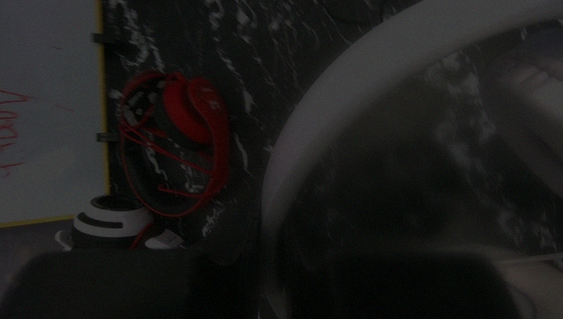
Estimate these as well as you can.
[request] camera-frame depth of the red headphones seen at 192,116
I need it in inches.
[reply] 12.6 in
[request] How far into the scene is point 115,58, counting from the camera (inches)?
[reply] 18.0 in
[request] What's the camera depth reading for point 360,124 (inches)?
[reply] 12.9 in
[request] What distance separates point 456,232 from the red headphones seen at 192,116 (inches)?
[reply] 12.1 in
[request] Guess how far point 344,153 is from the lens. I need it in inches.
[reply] 13.2 in
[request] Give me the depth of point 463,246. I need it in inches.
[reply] 11.6 in
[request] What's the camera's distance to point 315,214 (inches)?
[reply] 13.7 in
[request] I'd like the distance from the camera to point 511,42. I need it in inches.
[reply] 10.8 in
